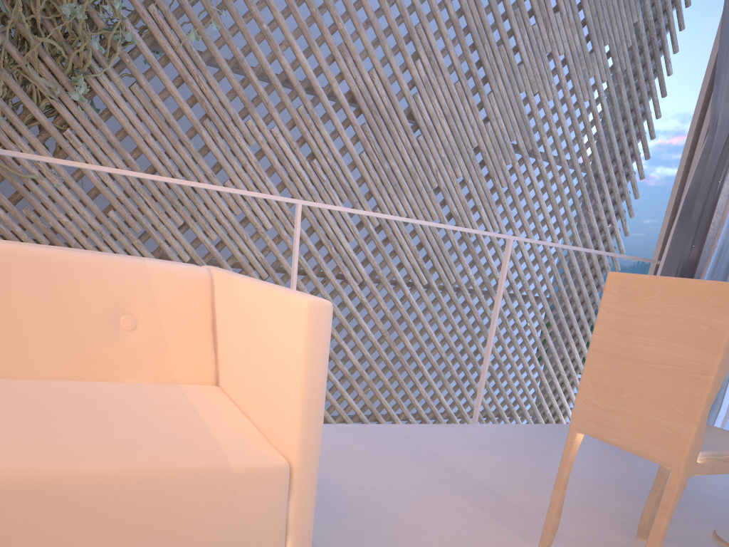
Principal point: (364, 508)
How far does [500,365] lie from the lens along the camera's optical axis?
3.80 meters

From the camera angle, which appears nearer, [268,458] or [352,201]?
[268,458]

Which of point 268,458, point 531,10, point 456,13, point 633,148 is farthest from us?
point 633,148

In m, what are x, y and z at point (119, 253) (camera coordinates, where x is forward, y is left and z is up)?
(2.46, 1.03, 1.07)

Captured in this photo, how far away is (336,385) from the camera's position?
10.6ft

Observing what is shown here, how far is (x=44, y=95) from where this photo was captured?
84.5 inches

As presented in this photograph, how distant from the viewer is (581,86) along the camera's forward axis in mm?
3291

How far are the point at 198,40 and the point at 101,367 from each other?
2.20 meters

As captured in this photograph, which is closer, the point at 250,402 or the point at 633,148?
the point at 250,402

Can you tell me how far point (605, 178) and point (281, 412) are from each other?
13.5 feet

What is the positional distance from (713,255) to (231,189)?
1.31 m

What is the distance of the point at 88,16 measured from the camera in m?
2.16

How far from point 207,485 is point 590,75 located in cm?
394

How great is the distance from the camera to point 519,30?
9.76ft

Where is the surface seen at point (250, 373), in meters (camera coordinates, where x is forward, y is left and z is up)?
(0.66, 0.13, 0.15)

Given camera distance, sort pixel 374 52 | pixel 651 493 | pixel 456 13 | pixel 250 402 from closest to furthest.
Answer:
pixel 250 402 < pixel 651 493 < pixel 374 52 < pixel 456 13

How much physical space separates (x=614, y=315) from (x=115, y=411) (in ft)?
2.03

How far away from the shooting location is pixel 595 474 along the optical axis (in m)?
1.34

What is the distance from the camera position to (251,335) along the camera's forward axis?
0.65 metres

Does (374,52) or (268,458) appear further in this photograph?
(374,52)

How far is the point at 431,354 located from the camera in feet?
11.4

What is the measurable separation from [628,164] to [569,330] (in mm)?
1036

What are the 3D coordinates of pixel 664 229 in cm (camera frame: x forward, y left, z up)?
(172, -88, 82)
